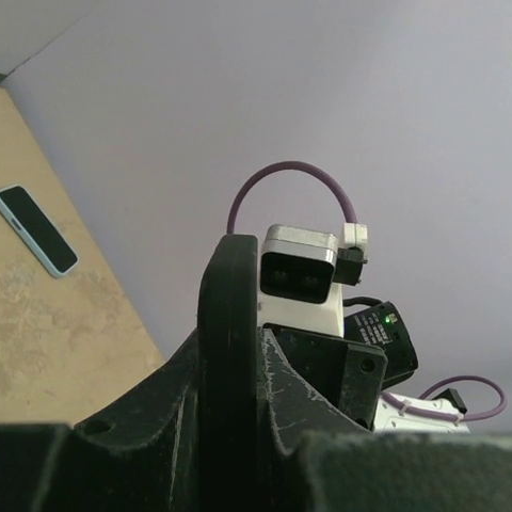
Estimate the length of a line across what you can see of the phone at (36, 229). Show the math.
True size ≈ 15.1 cm
Endpoints: (3, 188), (69, 270)
Apparent size = √((69 - 3)² + (270 - 188)²) = 105 px
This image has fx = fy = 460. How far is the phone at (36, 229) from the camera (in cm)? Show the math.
Depth = focal length · true size / apparent size = 460 · 15.1 / 105 = 66.2 cm
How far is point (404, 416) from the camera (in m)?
0.455
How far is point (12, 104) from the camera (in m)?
0.825
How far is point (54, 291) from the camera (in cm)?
66.6
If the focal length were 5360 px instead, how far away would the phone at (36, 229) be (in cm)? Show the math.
Depth = focal length · true size / apparent size = 5360 · 15.1 / 105 = 770.8 cm
